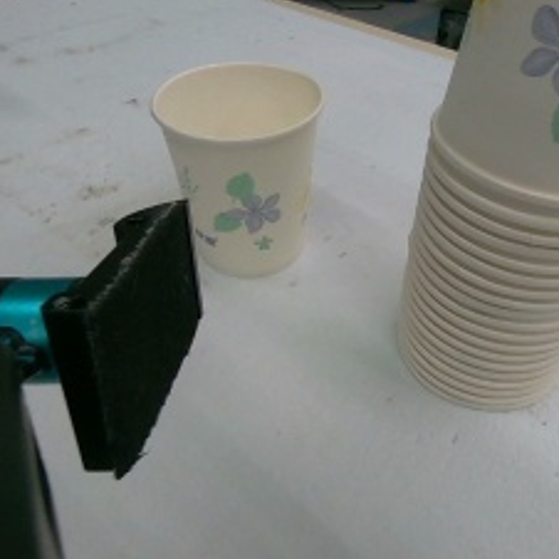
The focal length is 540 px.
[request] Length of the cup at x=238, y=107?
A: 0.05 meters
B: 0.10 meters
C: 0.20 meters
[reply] B: 0.10 meters
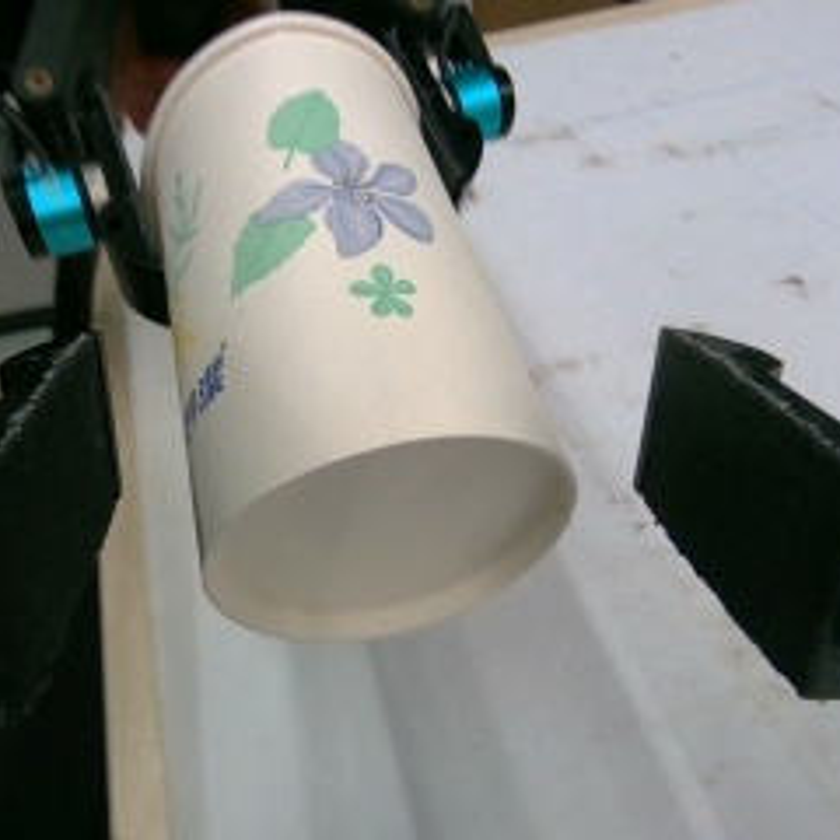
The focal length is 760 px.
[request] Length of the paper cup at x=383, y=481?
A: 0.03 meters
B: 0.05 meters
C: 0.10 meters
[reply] C: 0.10 meters
